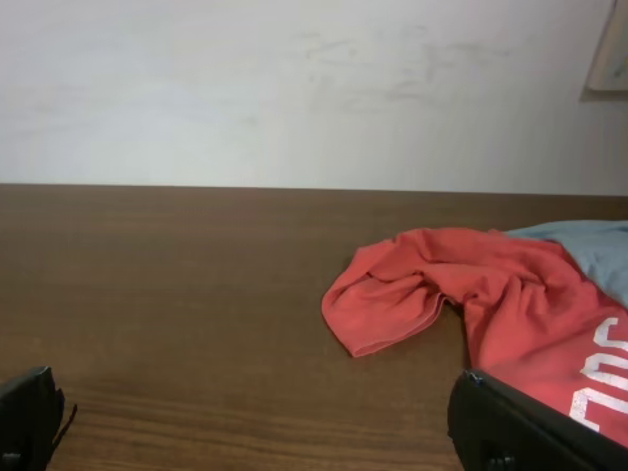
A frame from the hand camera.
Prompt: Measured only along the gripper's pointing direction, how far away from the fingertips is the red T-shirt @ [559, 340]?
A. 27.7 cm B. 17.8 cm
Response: B.

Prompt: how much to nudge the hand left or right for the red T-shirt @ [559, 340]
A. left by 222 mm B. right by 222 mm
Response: B.

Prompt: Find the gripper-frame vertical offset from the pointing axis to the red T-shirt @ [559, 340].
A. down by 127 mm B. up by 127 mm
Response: A.

